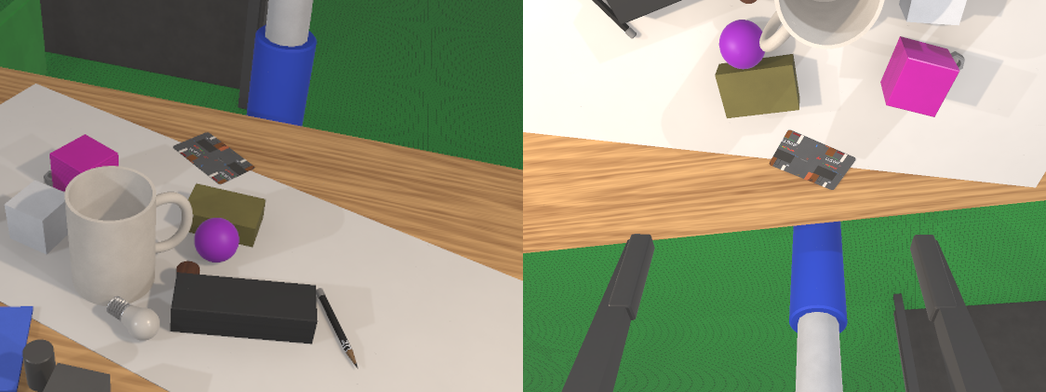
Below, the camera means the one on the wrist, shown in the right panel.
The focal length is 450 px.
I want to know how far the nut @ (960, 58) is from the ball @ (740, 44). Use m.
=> 0.203 meters
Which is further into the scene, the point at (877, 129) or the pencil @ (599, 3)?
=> the point at (877, 129)
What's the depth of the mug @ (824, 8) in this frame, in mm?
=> 384 millimeters
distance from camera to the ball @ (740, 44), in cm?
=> 38.7 centimeters
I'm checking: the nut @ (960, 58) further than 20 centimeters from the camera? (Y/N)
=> Y
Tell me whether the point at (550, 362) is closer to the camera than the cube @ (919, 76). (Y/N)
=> N
